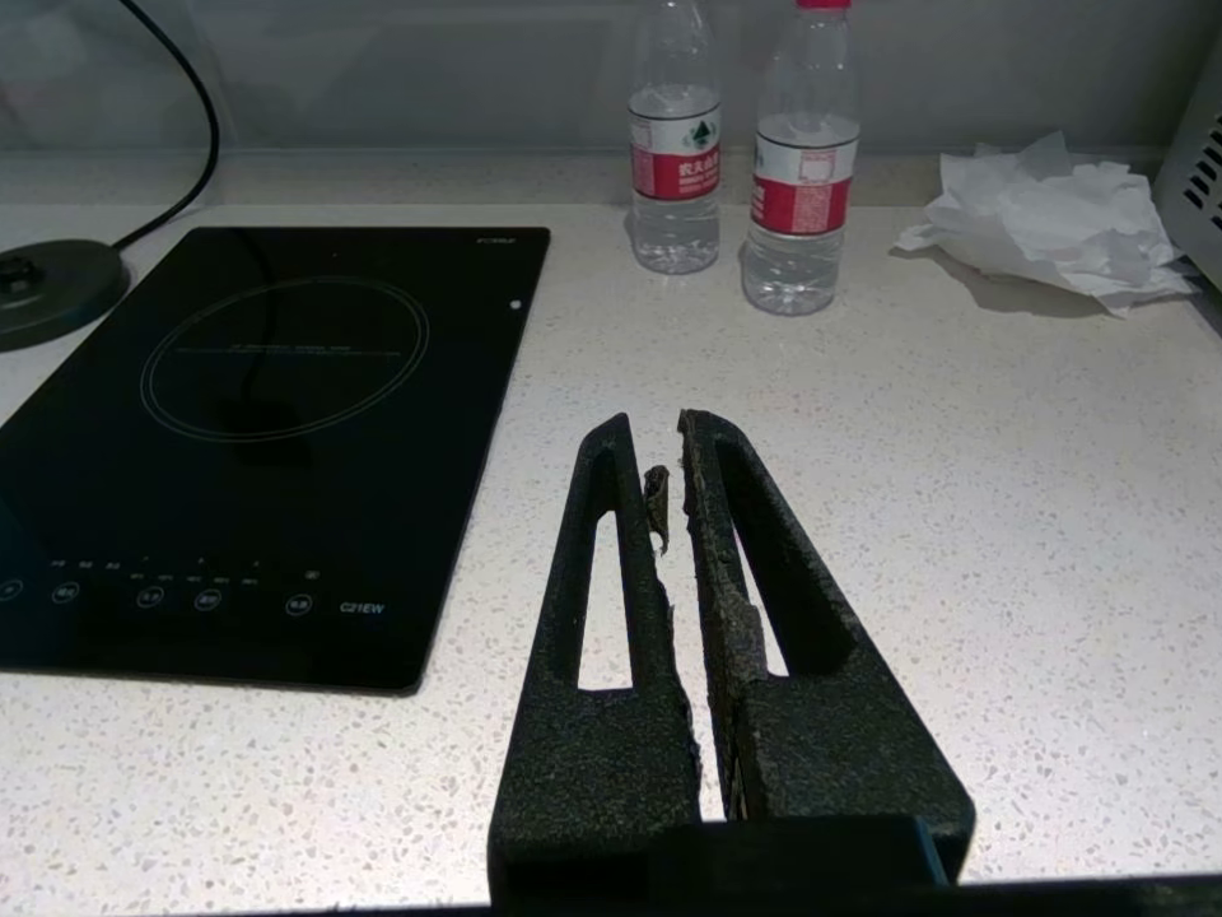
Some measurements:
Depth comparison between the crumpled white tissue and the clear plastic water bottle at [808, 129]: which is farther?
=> the crumpled white tissue
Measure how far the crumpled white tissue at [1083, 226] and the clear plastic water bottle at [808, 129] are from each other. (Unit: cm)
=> 22.6 cm
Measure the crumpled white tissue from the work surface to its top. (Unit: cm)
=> 4.6 cm
